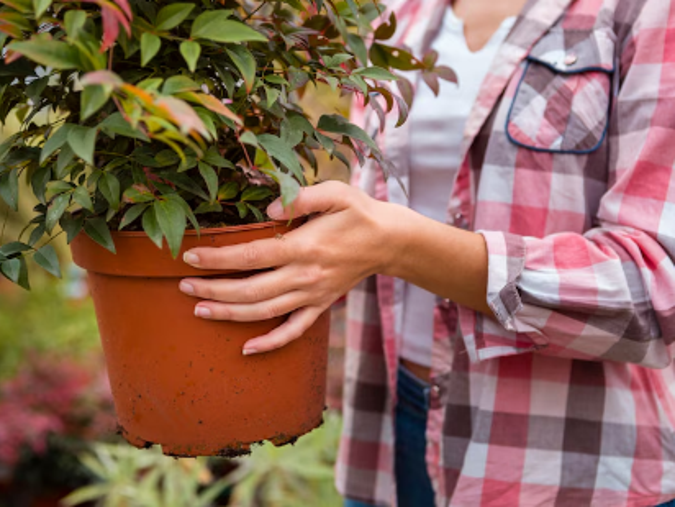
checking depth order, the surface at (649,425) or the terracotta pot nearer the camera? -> the terracotta pot
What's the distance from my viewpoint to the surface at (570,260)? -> around 99.8 cm
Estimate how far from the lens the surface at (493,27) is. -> around 118.6 cm
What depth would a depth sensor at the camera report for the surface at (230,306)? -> around 90.5 cm
